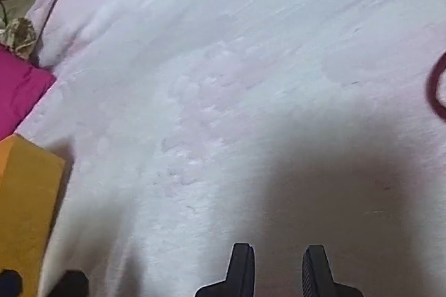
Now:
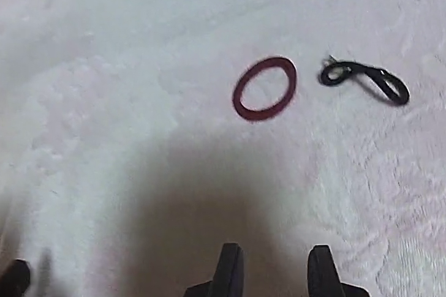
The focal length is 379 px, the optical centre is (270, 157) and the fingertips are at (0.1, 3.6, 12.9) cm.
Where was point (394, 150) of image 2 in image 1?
out of view
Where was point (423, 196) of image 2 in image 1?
out of view
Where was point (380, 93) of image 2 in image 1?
out of view
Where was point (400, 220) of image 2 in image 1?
out of view
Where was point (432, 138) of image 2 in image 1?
out of view
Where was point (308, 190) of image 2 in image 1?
out of view
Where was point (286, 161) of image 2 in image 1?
out of view
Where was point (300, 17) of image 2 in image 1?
out of view
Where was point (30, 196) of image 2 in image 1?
[160, 209]
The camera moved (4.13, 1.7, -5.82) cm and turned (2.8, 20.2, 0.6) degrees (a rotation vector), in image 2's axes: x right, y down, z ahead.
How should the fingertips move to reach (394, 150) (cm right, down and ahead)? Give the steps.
In image 1: out of view, so can't triangulate
Depth by eye ≈ 23.5 cm
Right of the camera ≈ 8.0 cm
Down from the camera ≈ -0.4 cm
From the fingertips = (right, down, depth) − fingertips = (8.0, -0.4, 23.5) − (0.1, 3.6, 12.9) = (7.9, -4.0, 10.6) cm
Between the fingers? no
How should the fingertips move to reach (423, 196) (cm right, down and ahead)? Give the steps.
In image 1: out of view, so can't triangulate
Depth by eye ≈ 21.4 cm
Right of the camera ≈ 9.2 cm
Down from the camera ≈ 2.4 cm
From the fingertips = (right, down, depth) − fingertips = (9.2, 2.4, 21.4) − (0.1, 3.6, 12.9) = (9.1, -1.2, 8.5) cm
Between the fingers? no
